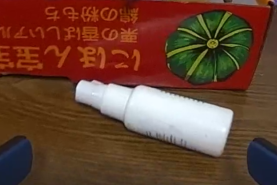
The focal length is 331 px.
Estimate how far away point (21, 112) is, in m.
0.210
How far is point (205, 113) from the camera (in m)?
0.180
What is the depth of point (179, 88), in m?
0.240
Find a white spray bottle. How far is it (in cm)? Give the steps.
Position in the image: (158, 110)
Edges: (145, 135), (158, 89)
Span in the image = √((158 − 145)² + (135 − 89)²) = 48 px
Actual span ≈ 2.8 cm
Distance from the camera = focal length × actual span / span in the image = 331 × 2.8 / 48 = 19.3 cm
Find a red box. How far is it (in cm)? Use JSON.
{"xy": [61, 47], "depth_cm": 21.7}
